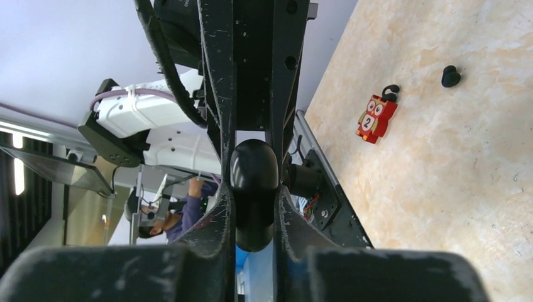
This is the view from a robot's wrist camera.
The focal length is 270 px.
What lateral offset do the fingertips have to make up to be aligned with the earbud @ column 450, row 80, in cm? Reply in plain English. For the fingers to line up with the earbud @ column 450, row 80, the hand should shift 22.0cm to the right.
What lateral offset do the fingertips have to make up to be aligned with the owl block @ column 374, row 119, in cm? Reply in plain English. For the fingers to line up with the owl block @ column 374, row 119, the hand should shift 17.2cm to the right.
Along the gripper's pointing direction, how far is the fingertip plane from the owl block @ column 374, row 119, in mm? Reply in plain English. Only counting the approach direction, the owl block @ column 374, row 119 is forward of the fingertip plane by 229mm.
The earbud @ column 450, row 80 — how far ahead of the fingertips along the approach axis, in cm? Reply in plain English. The axial distance from the jaws to the earbud @ column 450, row 80 is 18.8cm.
